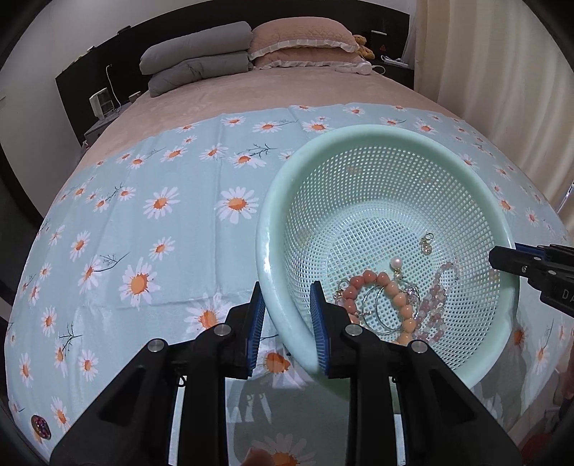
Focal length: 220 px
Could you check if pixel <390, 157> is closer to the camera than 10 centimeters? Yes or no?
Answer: no
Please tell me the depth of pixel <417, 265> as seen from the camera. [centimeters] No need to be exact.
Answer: 18 centimeters
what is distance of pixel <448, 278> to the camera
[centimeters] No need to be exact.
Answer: 17 centimeters
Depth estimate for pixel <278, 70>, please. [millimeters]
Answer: 942 millimeters
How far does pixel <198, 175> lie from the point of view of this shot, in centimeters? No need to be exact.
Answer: 33 centimeters
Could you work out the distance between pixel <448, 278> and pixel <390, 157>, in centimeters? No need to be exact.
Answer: 13 centimeters
